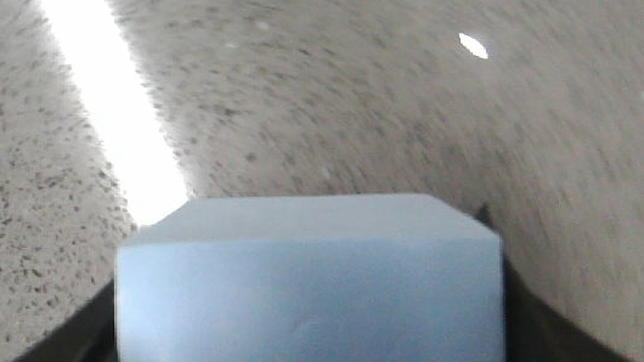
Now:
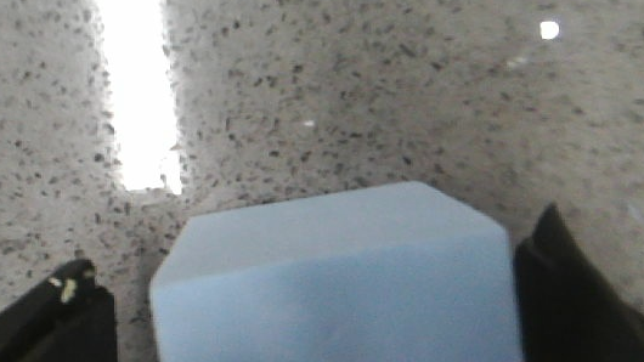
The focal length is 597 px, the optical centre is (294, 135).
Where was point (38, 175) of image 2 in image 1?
[58, 131]
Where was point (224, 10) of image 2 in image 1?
out of view
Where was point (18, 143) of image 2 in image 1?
[39, 114]
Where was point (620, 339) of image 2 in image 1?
on the gripper
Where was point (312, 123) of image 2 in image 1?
[231, 46]
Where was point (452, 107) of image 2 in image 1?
[322, 9]
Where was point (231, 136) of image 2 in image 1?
[179, 70]
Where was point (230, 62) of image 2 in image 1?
[164, 20]
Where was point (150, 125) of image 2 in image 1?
[122, 78]
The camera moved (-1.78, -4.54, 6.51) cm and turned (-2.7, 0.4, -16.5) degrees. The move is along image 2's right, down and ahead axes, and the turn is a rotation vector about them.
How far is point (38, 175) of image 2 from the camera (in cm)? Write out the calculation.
In image 1: (58, 131)
Lens distortion: small
With the camera's turn undone = (58, 131) rotated by (2.7, -0.4, 16.5) degrees = (67, 35)
Disparity in y = 35 − 175 = -140 px
Pixels from centre = 35 − 135 = -100 px
Depth = (focal length × move down − pixels from centre × move ahead) ÷ disparity = (597 × (-4.54) − (-100) × 6.51) ÷ (-140) = (-2710.38 − (-651)) ÷ (-140) = -2059.38 ÷ (-140) = 14.7 cm
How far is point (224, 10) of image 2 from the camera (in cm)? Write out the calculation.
In image 1: out of view, so can't triangulate
Depth by eye ≈ 14.9 cm
